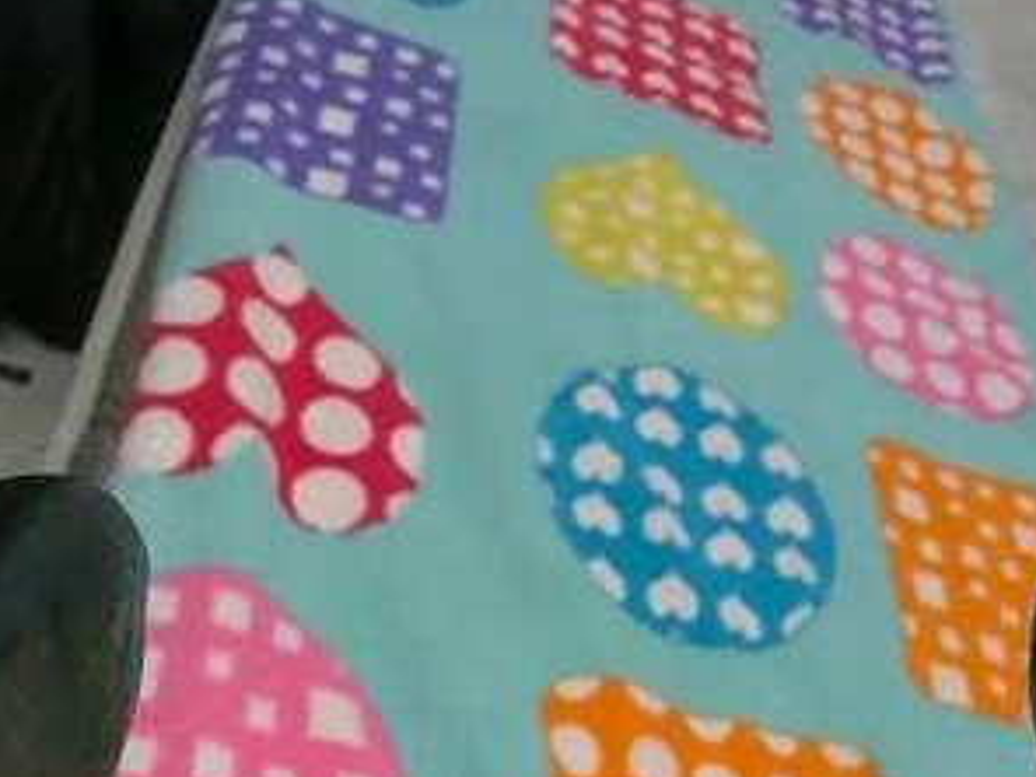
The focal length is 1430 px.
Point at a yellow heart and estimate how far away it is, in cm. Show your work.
Pixel: (638, 218)
Opposite edges: (582, 167), (745, 330)
Size in the image = sqrt((745 - 582)^2 + (330 - 167)^2) = 231 px
True size: about 11.2 cm
Distance = focal length * true size / size in the image = 1430 * 11.2 / 231 = 69.3 cm
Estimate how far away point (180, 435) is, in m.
0.467
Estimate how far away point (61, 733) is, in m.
0.083
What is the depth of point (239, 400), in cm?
48.6
